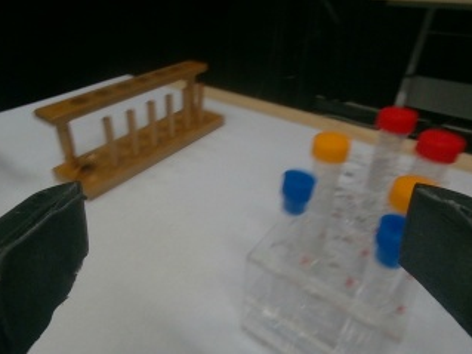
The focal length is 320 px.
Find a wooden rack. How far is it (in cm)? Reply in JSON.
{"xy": [102, 168], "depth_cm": 35.9}
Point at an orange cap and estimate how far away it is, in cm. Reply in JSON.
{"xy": [400, 194], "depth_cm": 14.5}
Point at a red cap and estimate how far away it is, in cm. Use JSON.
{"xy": [440, 145], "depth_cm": 16.8}
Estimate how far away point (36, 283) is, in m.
0.06
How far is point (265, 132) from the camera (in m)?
0.47
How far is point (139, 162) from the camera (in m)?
0.37
